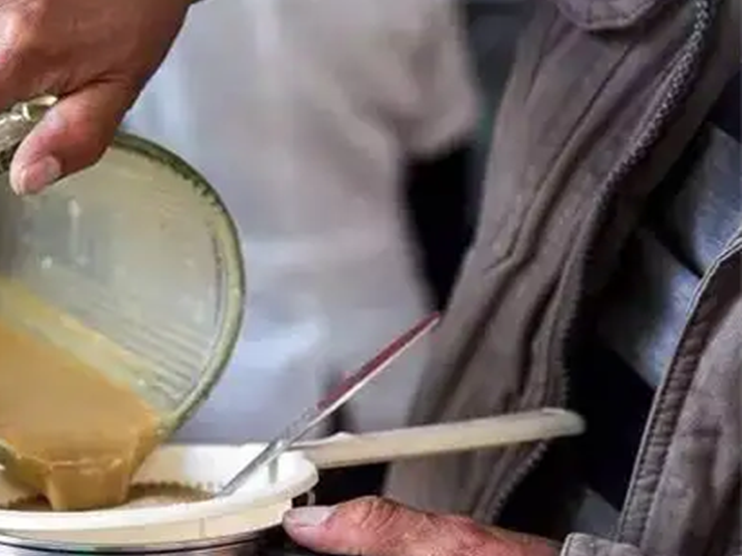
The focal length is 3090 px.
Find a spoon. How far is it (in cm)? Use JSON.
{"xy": [332, 401], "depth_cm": 117.2}
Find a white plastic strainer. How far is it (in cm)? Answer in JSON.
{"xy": [210, 475], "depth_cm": 120.1}
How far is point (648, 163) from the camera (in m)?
1.204
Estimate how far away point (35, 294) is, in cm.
132.5
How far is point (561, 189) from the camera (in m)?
1.250
